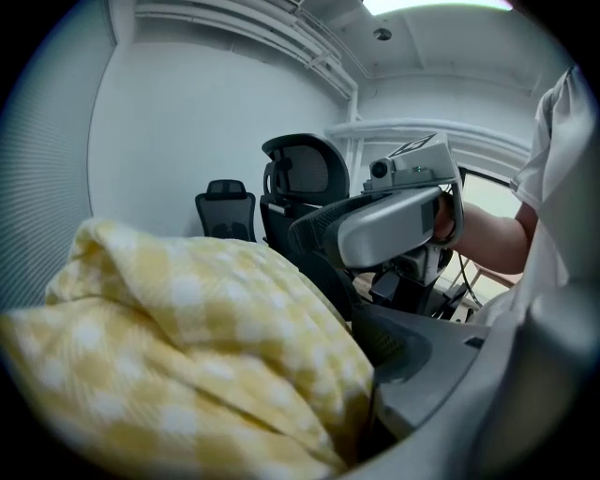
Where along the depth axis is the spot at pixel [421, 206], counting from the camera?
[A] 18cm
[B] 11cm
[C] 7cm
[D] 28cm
[C]
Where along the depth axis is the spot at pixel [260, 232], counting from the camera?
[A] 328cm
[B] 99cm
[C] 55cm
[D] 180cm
[D]
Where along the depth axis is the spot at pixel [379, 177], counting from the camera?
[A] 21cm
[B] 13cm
[B]
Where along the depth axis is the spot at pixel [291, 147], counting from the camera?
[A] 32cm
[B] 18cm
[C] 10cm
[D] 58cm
[A]
